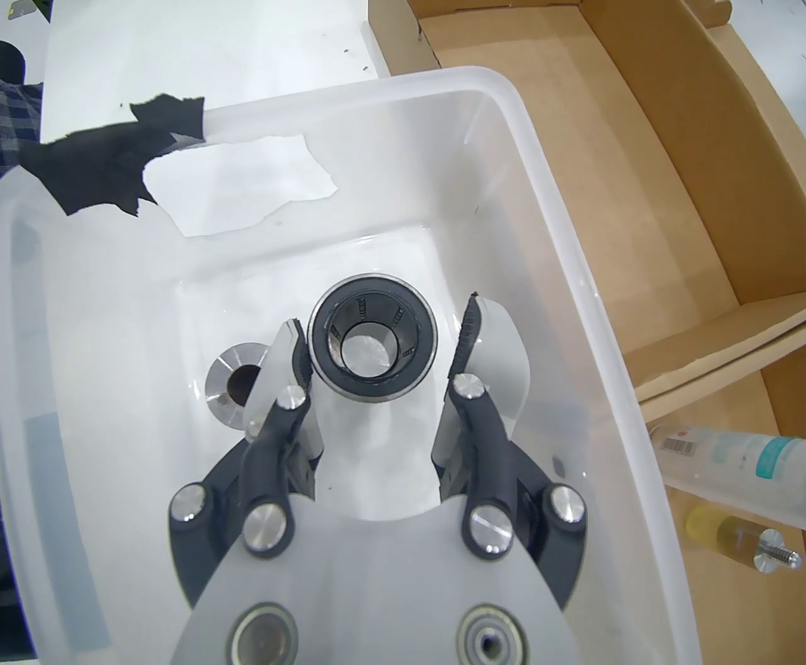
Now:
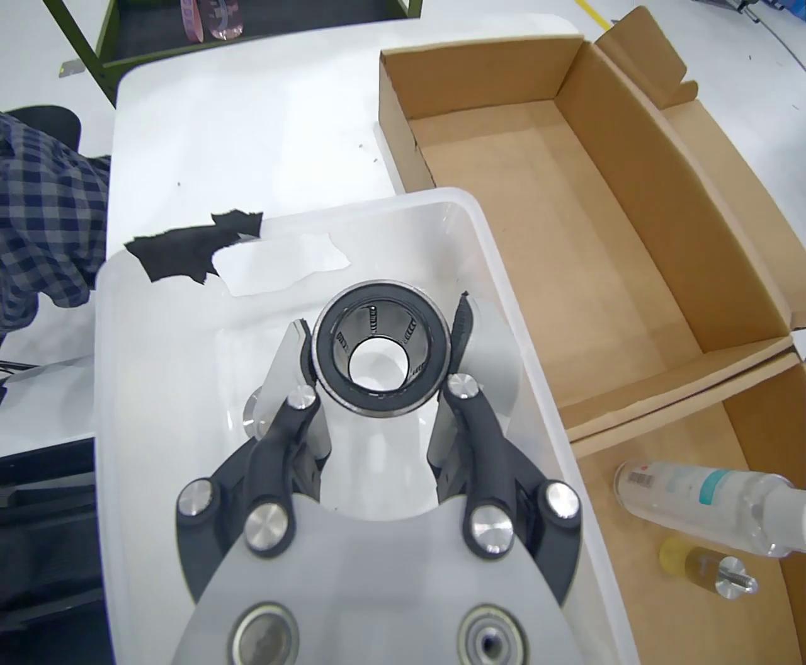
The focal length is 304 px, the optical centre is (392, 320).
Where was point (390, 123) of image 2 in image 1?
[382, 16]
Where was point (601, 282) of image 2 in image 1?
[635, 221]
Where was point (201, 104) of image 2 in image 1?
[147, 9]
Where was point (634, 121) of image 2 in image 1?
[677, 29]
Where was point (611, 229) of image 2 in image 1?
[646, 160]
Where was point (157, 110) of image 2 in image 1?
[96, 21]
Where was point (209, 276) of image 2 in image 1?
[142, 203]
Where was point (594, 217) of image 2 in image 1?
[627, 145]
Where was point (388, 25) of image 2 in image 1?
out of view
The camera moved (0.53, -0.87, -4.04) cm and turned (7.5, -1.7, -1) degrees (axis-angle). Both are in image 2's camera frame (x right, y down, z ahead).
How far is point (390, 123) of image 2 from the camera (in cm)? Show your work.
In image 1: (382, 16)
Lens distortion: too large to triangulate
Estimated depth ≈ 26.7 cm
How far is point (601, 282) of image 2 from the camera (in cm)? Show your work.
In image 1: (635, 221)
Lens distortion: too large to triangulate
Estimated depth ≈ 25.5 cm
